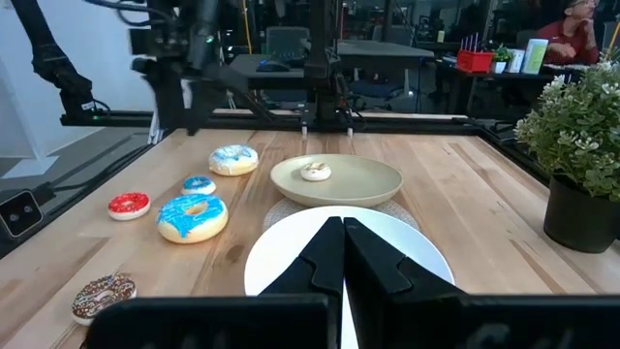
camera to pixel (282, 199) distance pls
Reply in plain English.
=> From the viewpoint of this photo, pixel (282, 199) is 0.47 m away.
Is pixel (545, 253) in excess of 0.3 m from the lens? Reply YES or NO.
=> YES
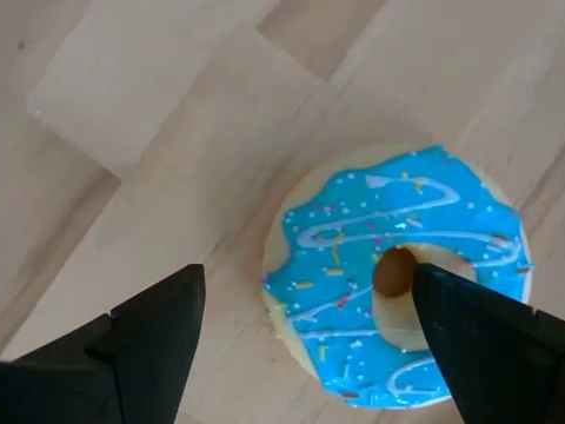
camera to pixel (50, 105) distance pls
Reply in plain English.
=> From the viewpoint of this photo, pixel (50, 105) is 0.13 m away.
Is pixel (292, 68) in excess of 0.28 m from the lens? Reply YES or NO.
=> NO
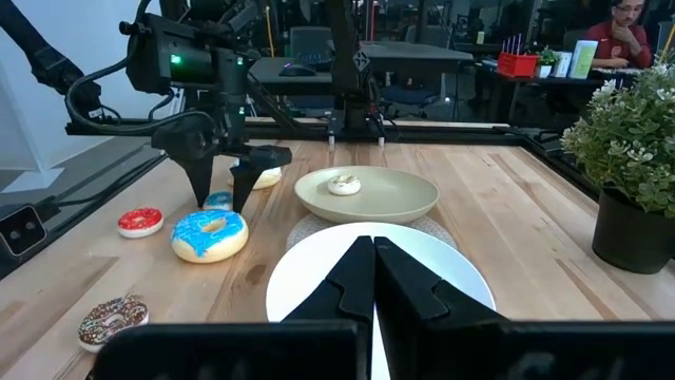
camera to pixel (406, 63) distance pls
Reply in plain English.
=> From the viewpoint of this photo, pixel (406, 63) is 1.32 m away.
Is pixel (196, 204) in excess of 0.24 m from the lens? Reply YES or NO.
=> YES
